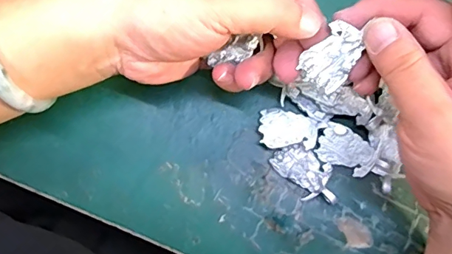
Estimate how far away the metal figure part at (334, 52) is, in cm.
22.6
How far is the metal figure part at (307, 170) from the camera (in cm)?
26.5
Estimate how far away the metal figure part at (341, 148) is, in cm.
26.4
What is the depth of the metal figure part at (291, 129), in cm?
26.7
